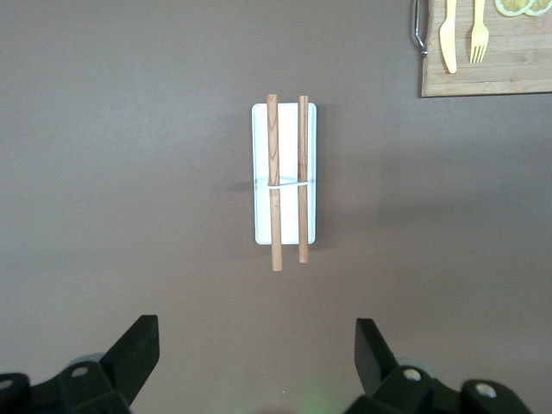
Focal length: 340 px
From this vantage point, how far off is the spot at pixel (479,249)? Tell me briefly. 60.5 centimeters or so.
The spot at pixel (492,126) is how far from the camera? Tell me briefly. Around 56.0 centimeters.
Camera-to-spot at pixel (26,248) range? Answer in a sentence. It's about 60.2 centimeters away.
